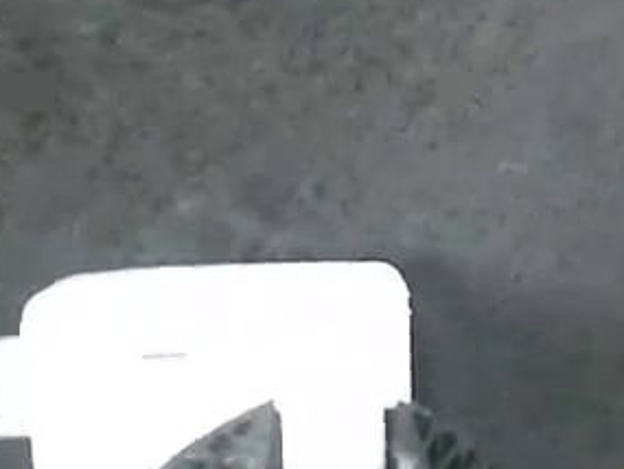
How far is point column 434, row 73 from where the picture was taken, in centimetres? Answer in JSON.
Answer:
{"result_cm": 13}
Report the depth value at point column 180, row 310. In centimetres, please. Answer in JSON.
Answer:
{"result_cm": 13}
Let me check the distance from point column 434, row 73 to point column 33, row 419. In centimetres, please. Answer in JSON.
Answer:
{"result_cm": 7}
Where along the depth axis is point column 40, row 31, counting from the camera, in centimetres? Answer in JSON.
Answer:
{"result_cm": 13}
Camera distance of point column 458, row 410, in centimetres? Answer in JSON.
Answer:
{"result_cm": 13}
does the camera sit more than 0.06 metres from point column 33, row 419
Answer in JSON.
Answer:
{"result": true}
